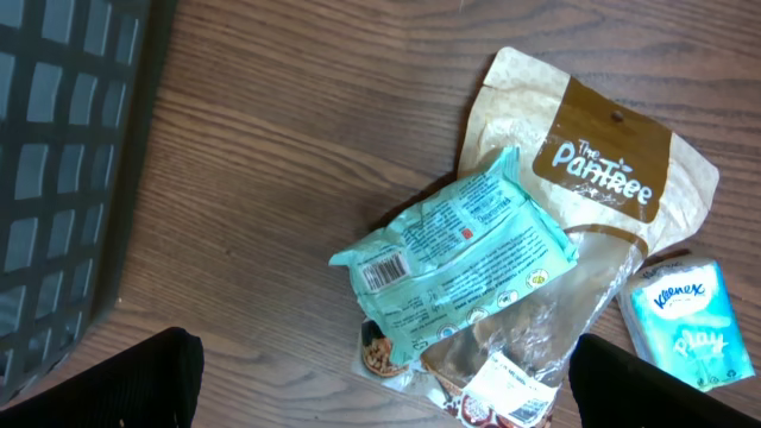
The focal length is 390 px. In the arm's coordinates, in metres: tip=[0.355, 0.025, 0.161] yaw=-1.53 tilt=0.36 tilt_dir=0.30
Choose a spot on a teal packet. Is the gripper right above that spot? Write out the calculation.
Teal packet: at (473, 247)
Spot straight below the gripper: (401, 247)
Offset right in the image ≈ 0.040 m
Offset up in the image ≈ 0.003 m
Image right, in the arm's axes = (cos(yaw), sin(yaw)) = (cos(-1.53), sin(-1.53)) = (0.041, -0.999)
Image up, in the arm's axes = (-sin(yaw), cos(yaw)) = (0.999, 0.041)
Move = offset right × image right + offset up × image up = 0.040 × (0.041, -0.999) + 0.003 × (0.999, 0.041) = (0.005, -0.040) m
Target = tip + move = (0.355, 0.025) + (0.005, -0.040) = (0.360, -0.015) m
Distance to move = √(0.005² + (-0.040)²) = 0.040 m
Lined up (within 0.02 m)? 0.040 ≥ 0.02, so no
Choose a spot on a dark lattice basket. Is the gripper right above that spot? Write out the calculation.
Dark lattice basket: at (83, 46)
Spot straight below the gripper: (401, 247)
Offset right in the image ≈ -0.152 m
Offset up in the image ≈ 0.103 m
Image right, in the arm's axes = (cos(yaw), sin(yaw)) = (cos(-1.53), sin(-1.53)) = (0.041, -0.999)
Image up, in the arm's axes = (-sin(yaw), cos(yaw)) = (0.999, 0.041)
Move = offset right × image right + offset up × image up = -0.152 × (0.041, -0.999) + 0.103 × (0.999, 0.041) = (0.097, 0.156) m
Target = tip + move = (0.355, 0.025) + (0.097, 0.156) = (0.452, 0.181) m
Distance to move = √(0.097² + 0.156²) = 0.184 m
Lined up (within 0.02 m)? 0.184 ≥ 0.02, so no
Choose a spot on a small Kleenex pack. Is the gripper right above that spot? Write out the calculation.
Small Kleenex pack: at (674, 296)
Spot straight below the gripper: (401, 247)
Offset right in the image ≈ 0.158 m
Offset up in the image ≈ -0.025 m
Image right, in the arm's axes = (cos(yaw), sin(yaw)) = (cos(-1.53), sin(-1.53)) = (0.041, -0.999)
Image up, in the arm's axes = (-sin(yaw), cos(yaw)) = (0.999, 0.041)
Move = offset right × image right + offset up × image up = 0.158 × (0.041, -0.999) + (-0.025) × (0.999, 0.041) = (-0.018, -0.159) m
Target = tip + move = (0.355, 0.025) + (-0.018, -0.159) = (0.337, -0.134) m
Distance to move = √((-0.018)² + (-0.159)²) = 0.160 m
Lined up (within 0.02 m)? 0.160 ≥ 0.02, so no
